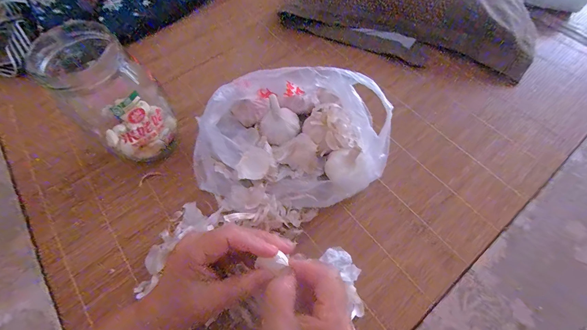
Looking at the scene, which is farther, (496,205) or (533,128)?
(533,128)

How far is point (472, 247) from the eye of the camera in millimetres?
316

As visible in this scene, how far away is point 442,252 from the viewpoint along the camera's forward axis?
1.034 ft

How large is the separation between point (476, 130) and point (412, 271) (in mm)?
231

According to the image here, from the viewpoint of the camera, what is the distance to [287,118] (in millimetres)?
372

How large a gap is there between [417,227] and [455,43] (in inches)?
12.73

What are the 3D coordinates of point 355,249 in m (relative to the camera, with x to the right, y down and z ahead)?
(0.074, 0.100, 0.323)

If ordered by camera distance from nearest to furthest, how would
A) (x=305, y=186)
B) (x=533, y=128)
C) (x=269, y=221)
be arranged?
(x=269, y=221) → (x=305, y=186) → (x=533, y=128)

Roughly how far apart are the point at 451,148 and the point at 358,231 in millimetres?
181

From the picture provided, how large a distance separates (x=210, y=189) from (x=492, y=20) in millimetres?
507

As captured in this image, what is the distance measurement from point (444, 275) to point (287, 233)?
0.594 ft

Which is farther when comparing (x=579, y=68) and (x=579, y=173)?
(x=579, y=68)

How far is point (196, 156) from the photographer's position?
357mm

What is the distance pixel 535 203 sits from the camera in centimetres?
33.9

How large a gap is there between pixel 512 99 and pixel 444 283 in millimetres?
307

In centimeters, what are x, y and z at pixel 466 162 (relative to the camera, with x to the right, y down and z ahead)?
(23.4, -0.4, 37.0)

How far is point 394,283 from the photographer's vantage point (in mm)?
303

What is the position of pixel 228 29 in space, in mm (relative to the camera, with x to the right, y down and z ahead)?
(-161, -336, 676)

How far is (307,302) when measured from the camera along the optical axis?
0.223 meters

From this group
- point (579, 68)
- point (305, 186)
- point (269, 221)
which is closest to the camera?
point (269, 221)

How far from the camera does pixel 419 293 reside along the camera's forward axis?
295 millimetres

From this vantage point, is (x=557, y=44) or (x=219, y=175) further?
(x=557, y=44)

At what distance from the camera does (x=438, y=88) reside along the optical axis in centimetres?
43.1
